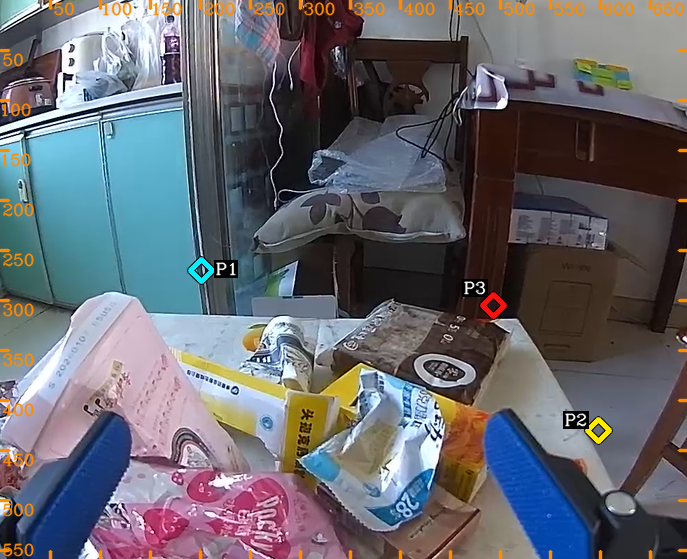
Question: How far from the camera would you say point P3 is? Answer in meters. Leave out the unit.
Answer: 0.64

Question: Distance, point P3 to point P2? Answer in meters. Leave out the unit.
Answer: 0.60

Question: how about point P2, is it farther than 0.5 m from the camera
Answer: yes

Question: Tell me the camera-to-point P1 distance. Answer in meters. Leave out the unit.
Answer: 0.90

